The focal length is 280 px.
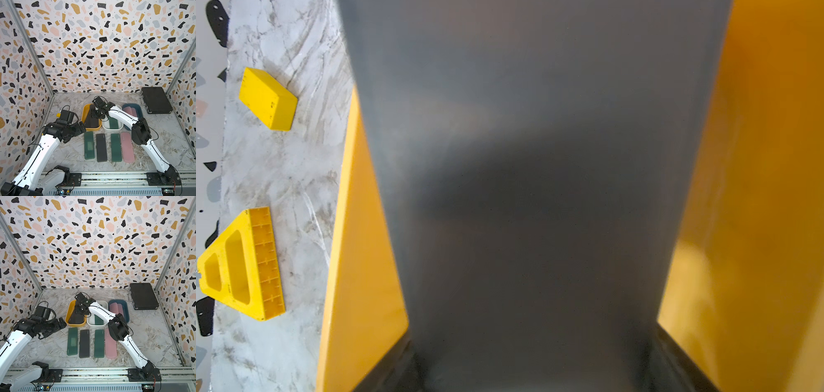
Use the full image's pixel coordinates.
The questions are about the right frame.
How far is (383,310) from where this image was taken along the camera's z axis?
0.488 ft

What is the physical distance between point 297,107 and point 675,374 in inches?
12.64

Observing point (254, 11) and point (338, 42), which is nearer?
point (338, 42)

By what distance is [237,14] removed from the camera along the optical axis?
0.30m

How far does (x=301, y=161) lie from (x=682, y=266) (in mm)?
308

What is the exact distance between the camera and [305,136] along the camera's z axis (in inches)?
10.31

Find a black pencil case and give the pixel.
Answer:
(532,144)

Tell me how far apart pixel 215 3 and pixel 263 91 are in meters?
0.21

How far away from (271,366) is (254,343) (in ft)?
0.11

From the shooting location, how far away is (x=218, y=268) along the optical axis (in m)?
0.33

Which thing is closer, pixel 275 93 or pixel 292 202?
pixel 275 93

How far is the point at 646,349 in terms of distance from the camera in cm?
7.7

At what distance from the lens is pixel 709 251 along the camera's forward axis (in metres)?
0.12

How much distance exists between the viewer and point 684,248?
0.410ft

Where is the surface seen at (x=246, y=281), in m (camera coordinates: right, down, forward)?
(-0.263, 0.079, 0.313)

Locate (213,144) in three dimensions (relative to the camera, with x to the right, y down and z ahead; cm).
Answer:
(-37.3, -6.4, 38.6)

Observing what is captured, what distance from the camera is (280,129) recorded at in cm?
26.4

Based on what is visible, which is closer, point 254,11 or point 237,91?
point 254,11
